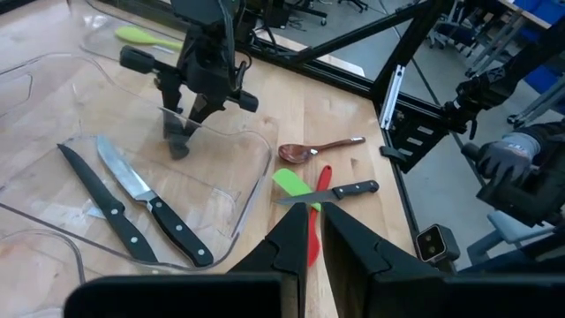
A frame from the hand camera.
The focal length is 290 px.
| sensor-to-black-handled knife near (350,190) distance | 17 inches |
| the red spoon near (324,179) horizontal side vs hand | right |
| in-plane offset from the tool axis to the handle near (183,238) | left: 4 inches, then down: 5 inches |
